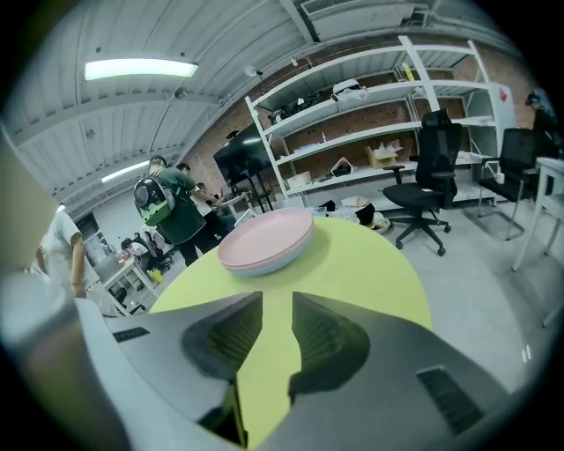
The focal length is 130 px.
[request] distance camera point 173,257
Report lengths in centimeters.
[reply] 336.6
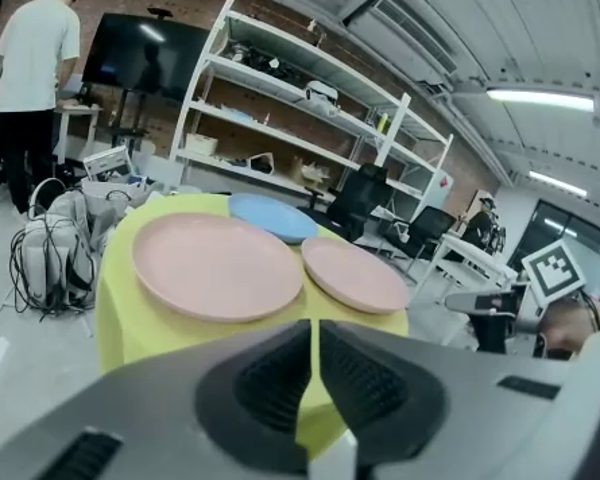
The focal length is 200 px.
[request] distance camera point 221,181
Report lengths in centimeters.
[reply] 230.3
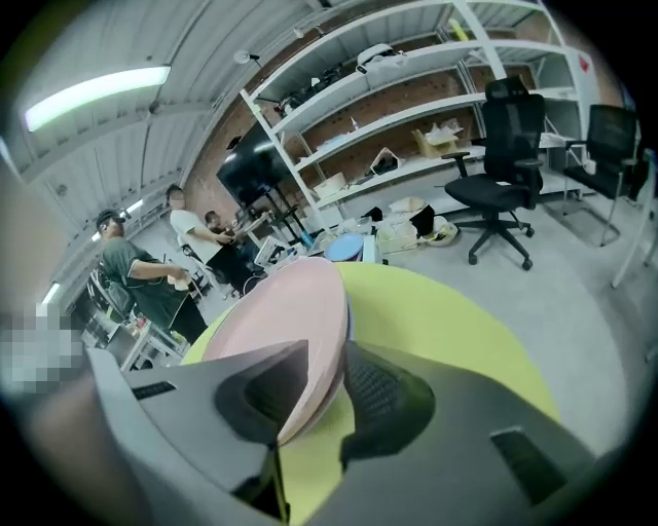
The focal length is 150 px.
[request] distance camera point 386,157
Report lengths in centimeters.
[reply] 122.4
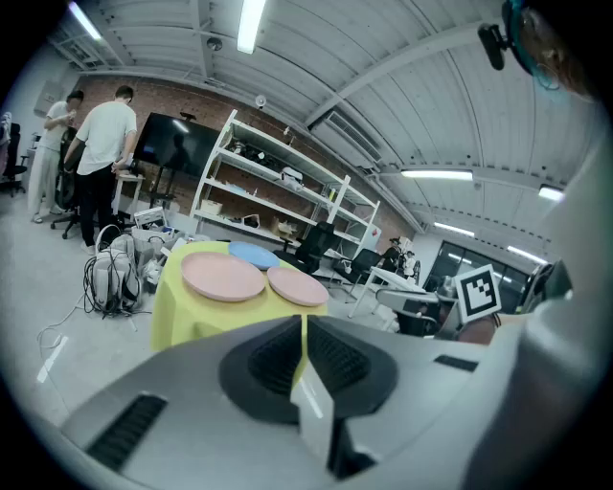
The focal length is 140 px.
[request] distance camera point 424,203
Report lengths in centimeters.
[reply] 349.5
